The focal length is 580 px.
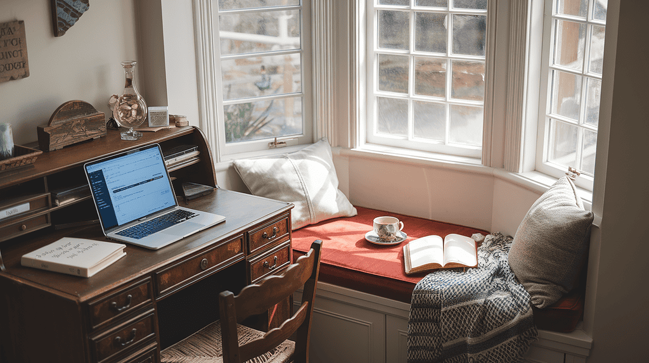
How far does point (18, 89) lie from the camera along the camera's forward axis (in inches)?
91.7

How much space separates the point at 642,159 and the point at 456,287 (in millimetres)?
849

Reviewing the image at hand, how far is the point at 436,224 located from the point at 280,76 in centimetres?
122

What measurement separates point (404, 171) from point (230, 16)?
1279mm

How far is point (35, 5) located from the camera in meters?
2.34

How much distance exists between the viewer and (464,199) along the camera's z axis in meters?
3.12

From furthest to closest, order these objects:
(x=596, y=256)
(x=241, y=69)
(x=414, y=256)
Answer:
(x=241, y=69) > (x=414, y=256) > (x=596, y=256)

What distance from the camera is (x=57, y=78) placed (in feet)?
8.09

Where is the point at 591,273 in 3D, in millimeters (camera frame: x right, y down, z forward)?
(1062, 366, 2295)

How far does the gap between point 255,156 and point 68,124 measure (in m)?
1.12

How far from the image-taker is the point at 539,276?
7.64 ft

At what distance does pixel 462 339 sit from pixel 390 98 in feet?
5.01

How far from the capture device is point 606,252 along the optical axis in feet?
7.27

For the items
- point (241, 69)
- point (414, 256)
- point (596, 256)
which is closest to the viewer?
point (596, 256)

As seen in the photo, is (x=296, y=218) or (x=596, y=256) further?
(x=296, y=218)

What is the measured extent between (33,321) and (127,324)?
0.31m

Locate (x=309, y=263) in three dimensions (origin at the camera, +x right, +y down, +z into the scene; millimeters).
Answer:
(-52, 287, 2021)

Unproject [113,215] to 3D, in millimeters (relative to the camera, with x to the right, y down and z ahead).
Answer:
(-811, 129, 2215)

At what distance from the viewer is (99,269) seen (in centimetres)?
192

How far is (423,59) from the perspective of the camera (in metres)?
3.19

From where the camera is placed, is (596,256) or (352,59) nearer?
(596,256)

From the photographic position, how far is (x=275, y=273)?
2.55m

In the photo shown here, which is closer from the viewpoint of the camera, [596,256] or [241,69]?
[596,256]
